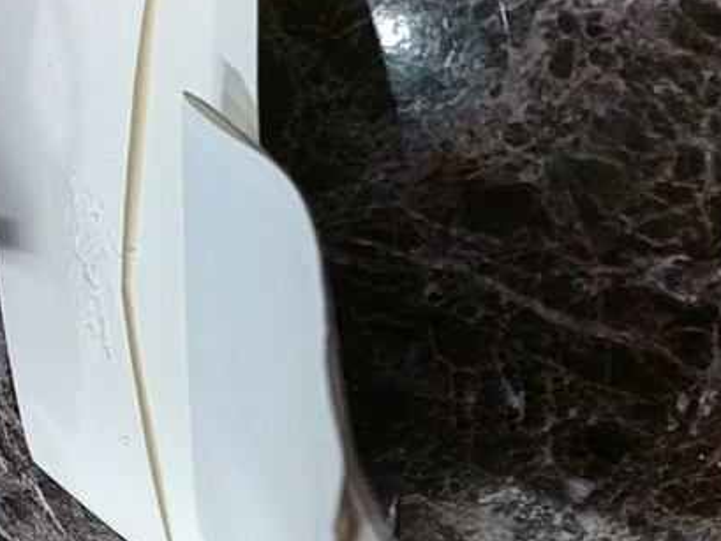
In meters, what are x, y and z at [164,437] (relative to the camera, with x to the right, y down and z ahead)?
(-0.056, 0.048, 0.164)

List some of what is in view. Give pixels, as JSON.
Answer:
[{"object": "letter", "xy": [254, 379]}]

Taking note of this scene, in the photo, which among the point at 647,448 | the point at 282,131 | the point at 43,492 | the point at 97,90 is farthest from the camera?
the point at 43,492

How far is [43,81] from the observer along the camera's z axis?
0.15 metres

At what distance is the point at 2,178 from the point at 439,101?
15.7 cm

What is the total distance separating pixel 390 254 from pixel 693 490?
0.226 ft

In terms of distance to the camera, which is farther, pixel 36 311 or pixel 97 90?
pixel 36 311

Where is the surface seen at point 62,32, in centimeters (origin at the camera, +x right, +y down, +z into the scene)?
(-7.9, -6.6, 14.2)

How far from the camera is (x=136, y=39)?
12.8 centimetres

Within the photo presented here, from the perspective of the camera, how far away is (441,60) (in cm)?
9.4

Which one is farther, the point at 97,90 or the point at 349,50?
the point at 97,90

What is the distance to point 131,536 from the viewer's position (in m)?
0.20

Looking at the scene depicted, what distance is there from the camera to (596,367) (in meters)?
0.09

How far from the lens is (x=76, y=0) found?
13.6 centimetres

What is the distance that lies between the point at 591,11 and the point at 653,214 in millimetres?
31

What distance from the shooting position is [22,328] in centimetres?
19.9

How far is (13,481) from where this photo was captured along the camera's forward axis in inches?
10.27

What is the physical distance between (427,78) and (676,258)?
0.159ft
